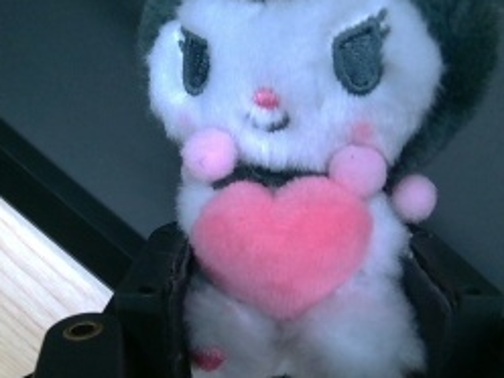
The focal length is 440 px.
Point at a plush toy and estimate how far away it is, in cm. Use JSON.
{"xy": [316, 90], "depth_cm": 6.4}
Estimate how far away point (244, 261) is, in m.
0.065
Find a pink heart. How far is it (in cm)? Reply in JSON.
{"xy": [279, 242], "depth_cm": 6.3}
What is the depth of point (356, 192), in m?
0.067
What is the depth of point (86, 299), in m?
0.153
